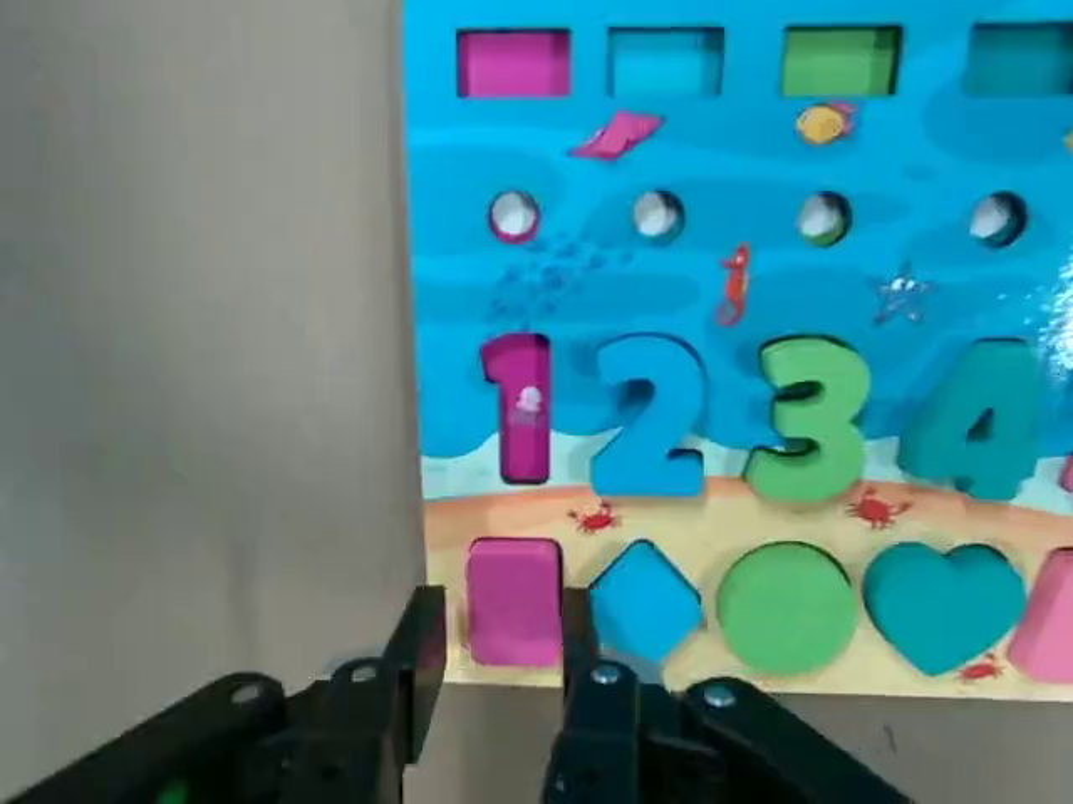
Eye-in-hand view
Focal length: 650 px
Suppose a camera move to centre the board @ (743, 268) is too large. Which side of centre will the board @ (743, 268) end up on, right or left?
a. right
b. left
b
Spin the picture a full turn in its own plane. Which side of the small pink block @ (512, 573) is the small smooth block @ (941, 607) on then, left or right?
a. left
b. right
b
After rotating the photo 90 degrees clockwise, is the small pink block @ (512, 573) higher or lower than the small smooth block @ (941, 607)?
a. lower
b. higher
b
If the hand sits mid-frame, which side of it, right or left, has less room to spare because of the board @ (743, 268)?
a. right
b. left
a
